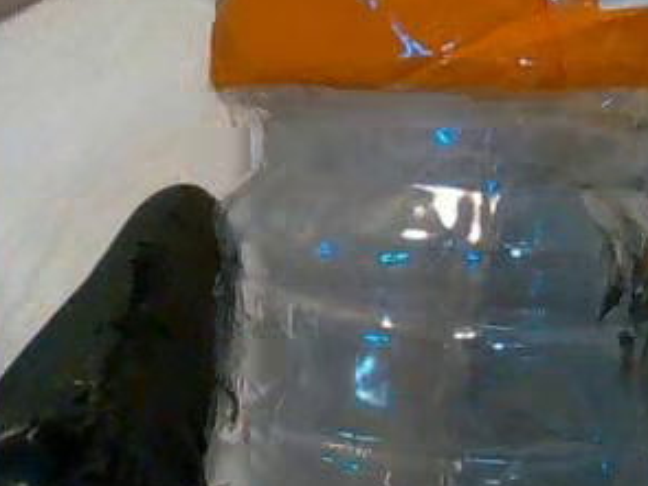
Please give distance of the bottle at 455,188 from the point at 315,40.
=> 18 millimetres
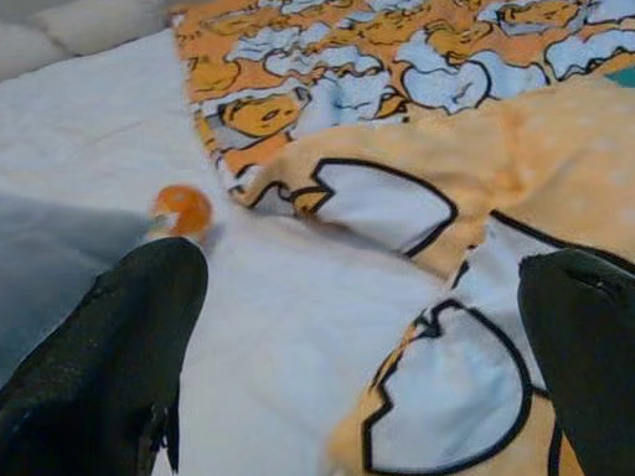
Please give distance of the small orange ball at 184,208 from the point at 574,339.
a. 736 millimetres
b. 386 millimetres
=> b. 386 millimetres
